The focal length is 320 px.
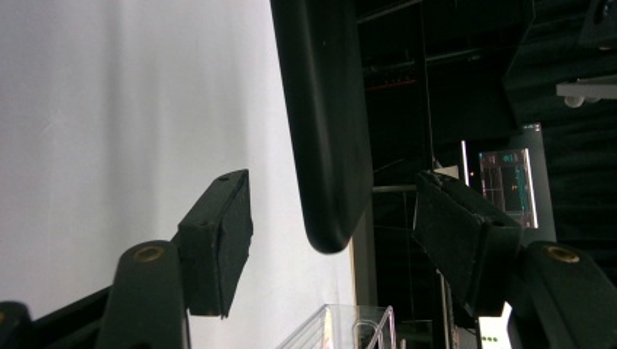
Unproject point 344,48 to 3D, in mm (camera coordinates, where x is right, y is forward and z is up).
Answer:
(14, 121, 48)

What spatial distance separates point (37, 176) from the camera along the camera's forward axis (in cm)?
11.8

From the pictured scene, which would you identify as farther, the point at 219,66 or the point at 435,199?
the point at 219,66

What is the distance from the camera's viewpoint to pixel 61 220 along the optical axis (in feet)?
0.41

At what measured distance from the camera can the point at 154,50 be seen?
17.4 centimetres

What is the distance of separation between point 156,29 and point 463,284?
19.1 centimetres

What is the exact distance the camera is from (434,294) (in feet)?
3.44

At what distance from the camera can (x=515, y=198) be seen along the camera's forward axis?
1526 mm

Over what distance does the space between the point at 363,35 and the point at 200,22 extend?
149.5 centimetres

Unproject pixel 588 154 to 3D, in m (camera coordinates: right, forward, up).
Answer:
(1.797, 2.009, 0.122)

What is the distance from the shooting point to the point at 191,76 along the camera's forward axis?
19.9 cm

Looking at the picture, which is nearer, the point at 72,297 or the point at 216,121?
the point at 72,297

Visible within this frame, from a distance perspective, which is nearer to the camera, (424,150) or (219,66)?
(219,66)

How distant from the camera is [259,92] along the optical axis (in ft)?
0.90

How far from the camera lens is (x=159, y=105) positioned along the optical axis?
0.570 feet

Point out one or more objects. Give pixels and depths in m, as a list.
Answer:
- case [328,124]: 0.095 m

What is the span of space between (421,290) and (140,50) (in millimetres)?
2017

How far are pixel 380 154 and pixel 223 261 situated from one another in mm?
1898
